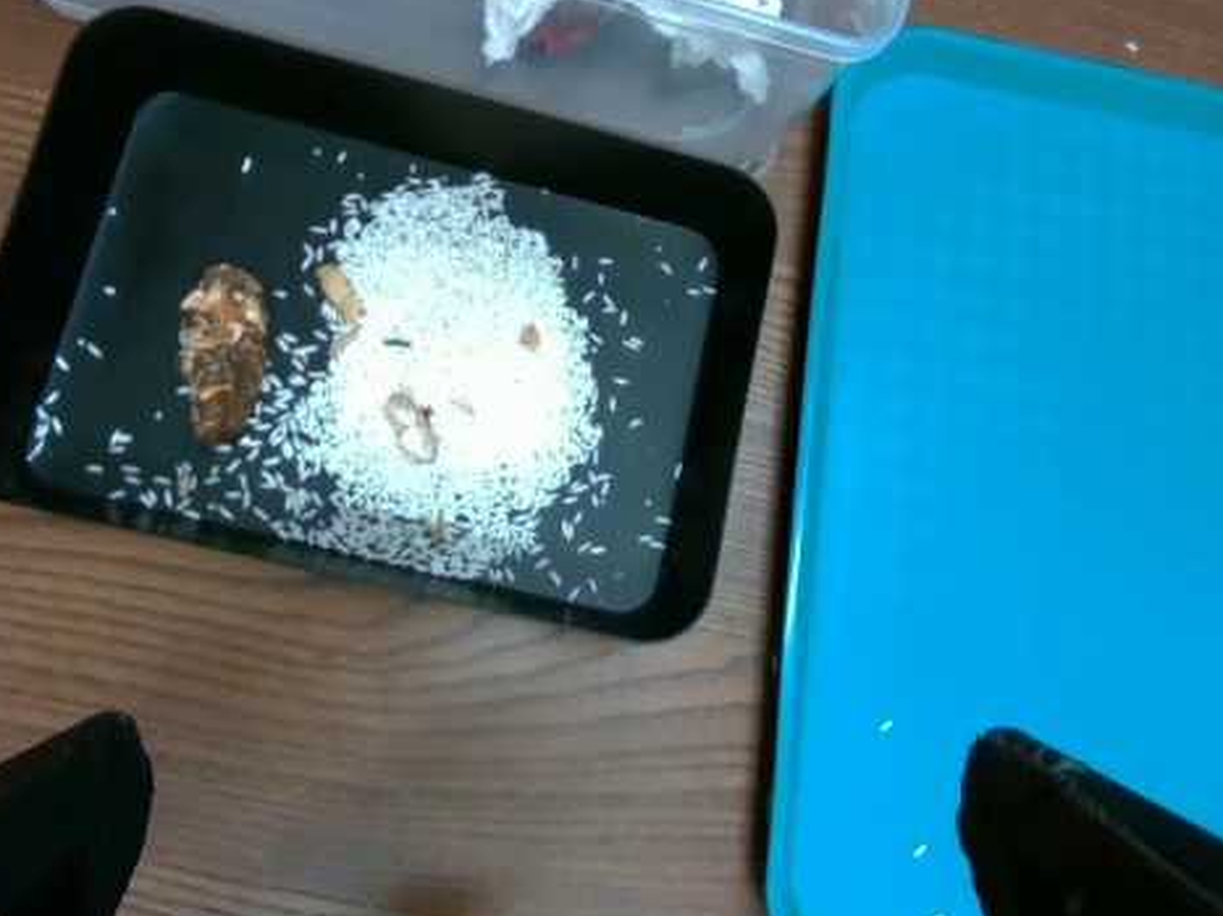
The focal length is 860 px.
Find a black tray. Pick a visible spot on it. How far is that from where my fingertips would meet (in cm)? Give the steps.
Where the fingertips would meet: pixel (551, 761), depth: about 9.5 cm
Black tray: pixel (185, 98), depth: about 34.3 cm
Forward = object depth - fingertip depth = 34.3 - 9.5 = 24.8 cm
Right of the fingertips: about -15.1 cm
Down from the fingertips: about -18.0 cm
Distance = sqrt(forward^2 + right^2 + down^2) = sqrt(24.8^2 + (-15.1)^2 + (-18.0)^2) = 34.2 cm
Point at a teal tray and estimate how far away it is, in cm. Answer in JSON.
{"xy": [1108, 232], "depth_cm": 39.5}
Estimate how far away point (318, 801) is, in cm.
31.5
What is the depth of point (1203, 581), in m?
0.374
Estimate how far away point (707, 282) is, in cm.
36.3
